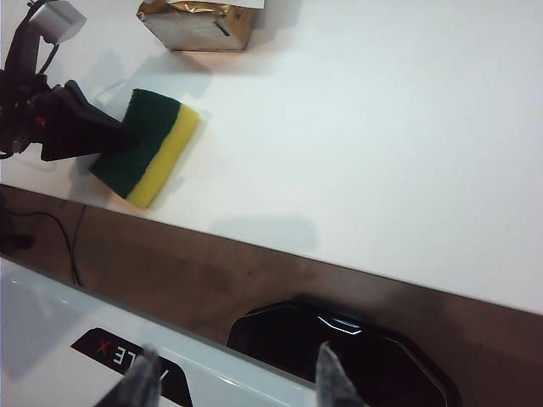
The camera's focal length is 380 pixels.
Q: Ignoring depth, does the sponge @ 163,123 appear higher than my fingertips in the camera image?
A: Yes.
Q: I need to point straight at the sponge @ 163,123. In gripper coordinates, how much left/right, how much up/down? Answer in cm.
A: Shift 10.1 cm to the left and 4.2 cm down.
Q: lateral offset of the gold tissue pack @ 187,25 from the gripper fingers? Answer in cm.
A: Approximately 7.8 cm to the left.
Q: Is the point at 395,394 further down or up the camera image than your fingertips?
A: In the camera image, the point at 395,394 appears further down.
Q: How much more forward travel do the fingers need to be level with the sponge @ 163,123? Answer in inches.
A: The sponge @ 163,123 is 10.9 in ahead.
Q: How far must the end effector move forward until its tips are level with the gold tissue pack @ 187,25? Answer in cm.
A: 32.1 cm.
